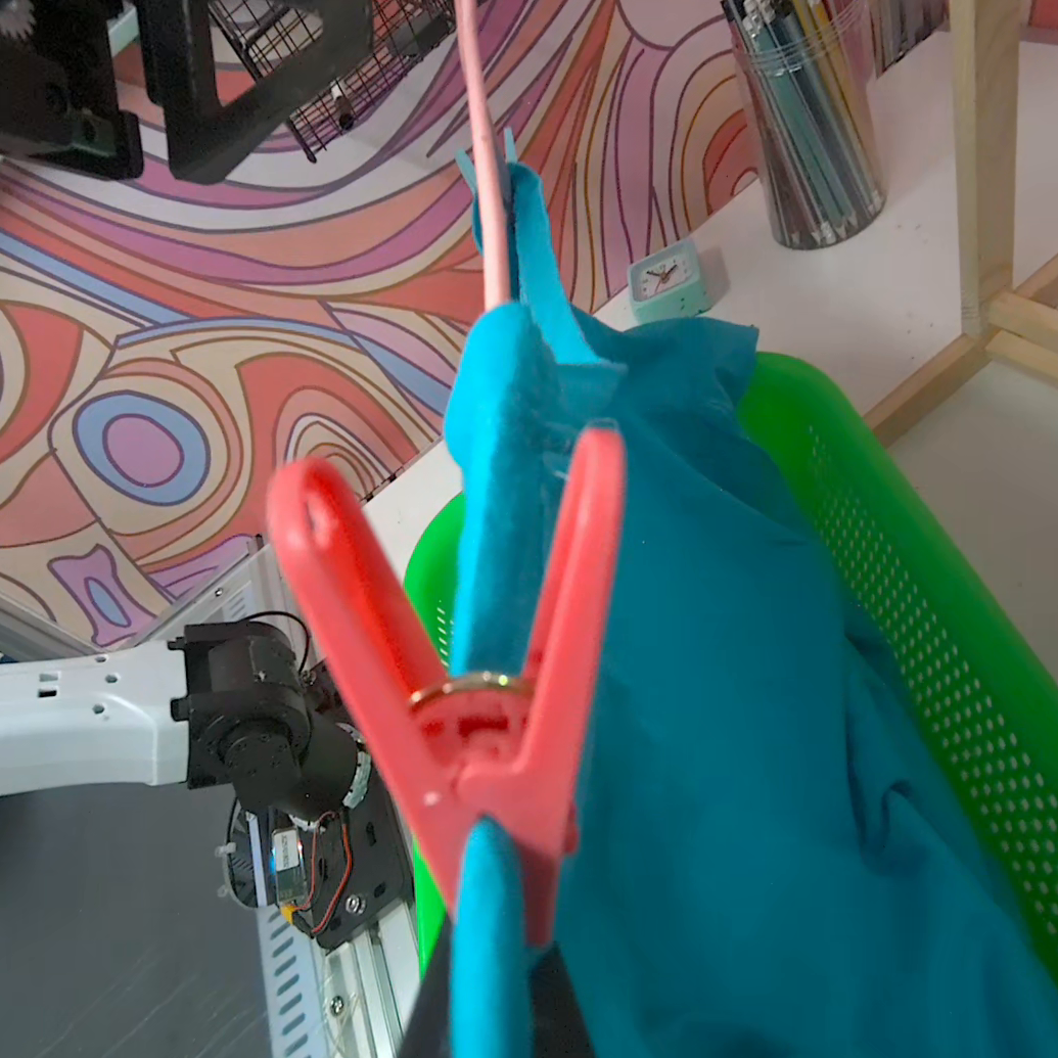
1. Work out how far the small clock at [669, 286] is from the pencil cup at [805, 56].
16.8 cm.
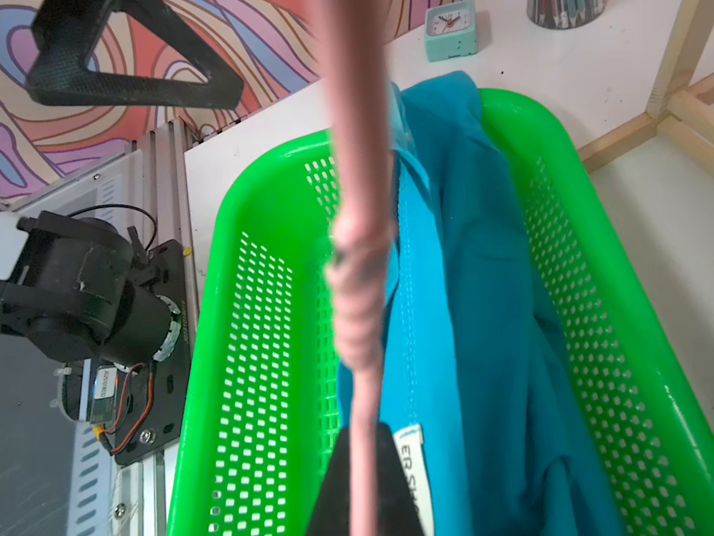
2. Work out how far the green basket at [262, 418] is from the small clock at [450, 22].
43.8 cm.
